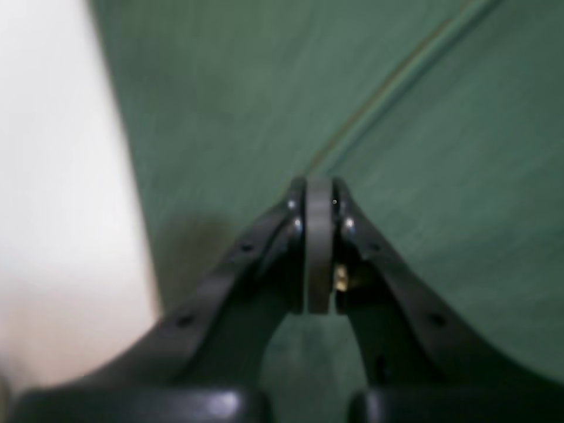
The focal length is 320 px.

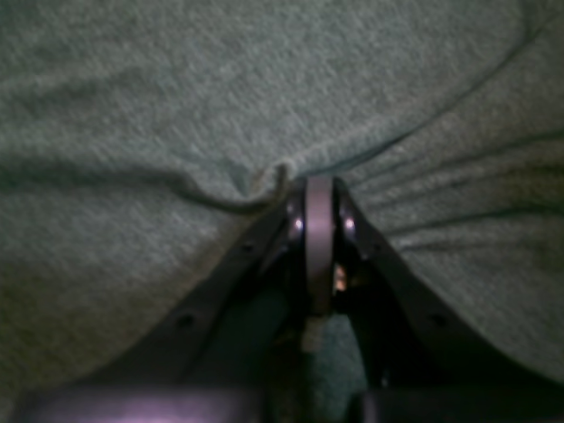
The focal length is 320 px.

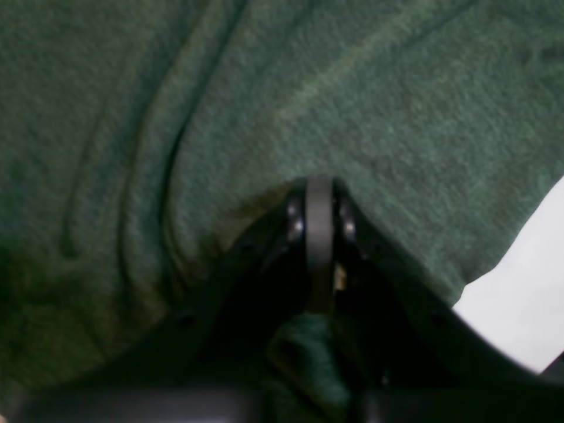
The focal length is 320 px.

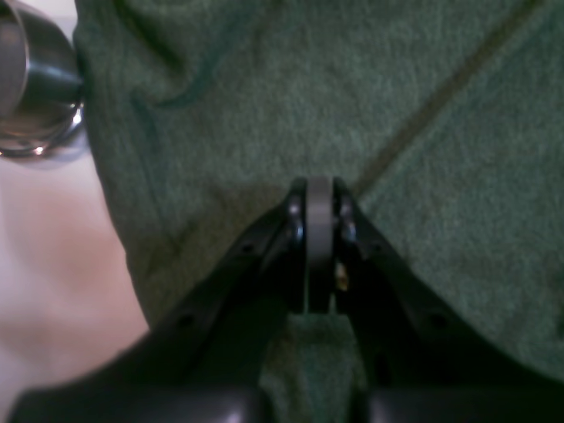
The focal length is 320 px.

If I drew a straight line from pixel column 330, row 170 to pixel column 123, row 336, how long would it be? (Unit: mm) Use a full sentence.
The vector from pixel column 330, row 170 to pixel column 123, row 336 has a length of 136 mm.
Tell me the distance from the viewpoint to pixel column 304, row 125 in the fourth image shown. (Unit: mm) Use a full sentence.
From the look of it, pixel column 304, row 125 in the fourth image shown is 146 mm from the camera.
